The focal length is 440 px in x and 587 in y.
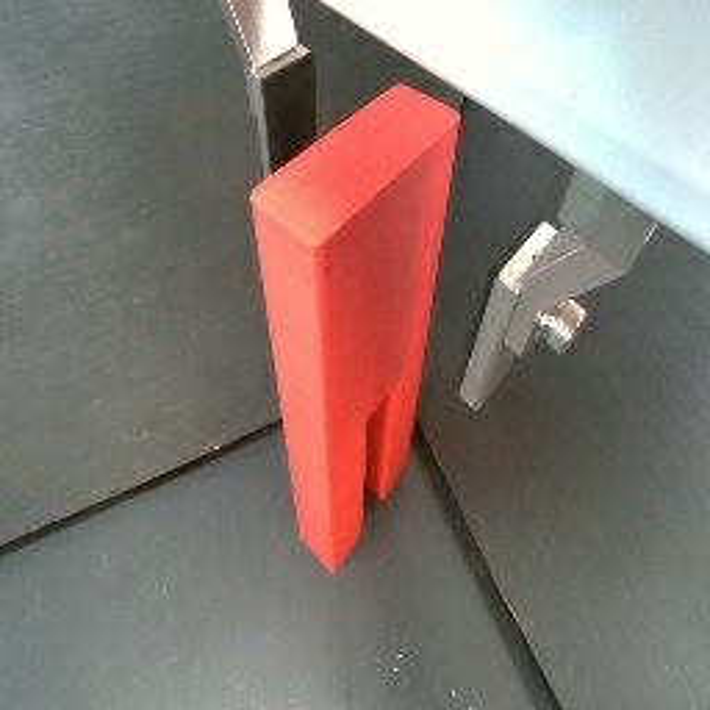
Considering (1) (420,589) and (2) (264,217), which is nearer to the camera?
(2) (264,217)

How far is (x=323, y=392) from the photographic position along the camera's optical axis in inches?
5.10

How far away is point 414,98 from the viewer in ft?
0.436

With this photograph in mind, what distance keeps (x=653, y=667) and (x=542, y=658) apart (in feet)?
0.128

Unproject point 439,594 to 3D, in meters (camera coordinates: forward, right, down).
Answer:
(0.207, 0.044, 0.085)

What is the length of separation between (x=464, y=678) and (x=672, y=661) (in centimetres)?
7.7

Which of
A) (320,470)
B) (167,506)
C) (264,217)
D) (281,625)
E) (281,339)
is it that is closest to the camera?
(264,217)

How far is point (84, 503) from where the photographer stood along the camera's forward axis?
220 mm

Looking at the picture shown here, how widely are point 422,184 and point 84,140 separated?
0.570 feet

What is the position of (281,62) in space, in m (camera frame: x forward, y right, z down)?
(0.118, -0.018, -0.061)

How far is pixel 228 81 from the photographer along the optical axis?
0.736ft

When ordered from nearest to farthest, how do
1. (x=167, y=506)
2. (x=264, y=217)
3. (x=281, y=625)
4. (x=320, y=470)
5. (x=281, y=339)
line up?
1. (x=264, y=217)
2. (x=281, y=339)
3. (x=320, y=470)
4. (x=281, y=625)
5. (x=167, y=506)

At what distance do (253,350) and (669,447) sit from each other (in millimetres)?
192

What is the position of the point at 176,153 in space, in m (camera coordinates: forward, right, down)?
(0.219, -0.087, -0.078)

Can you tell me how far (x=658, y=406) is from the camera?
17.1 cm

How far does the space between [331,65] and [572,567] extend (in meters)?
0.221

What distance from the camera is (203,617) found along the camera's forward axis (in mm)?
202

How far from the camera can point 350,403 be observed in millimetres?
148

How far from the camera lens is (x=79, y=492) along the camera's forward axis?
0.219 metres

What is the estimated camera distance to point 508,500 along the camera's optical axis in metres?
0.202

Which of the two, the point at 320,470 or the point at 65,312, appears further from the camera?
the point at 65,312

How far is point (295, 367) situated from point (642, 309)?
5.90 inches
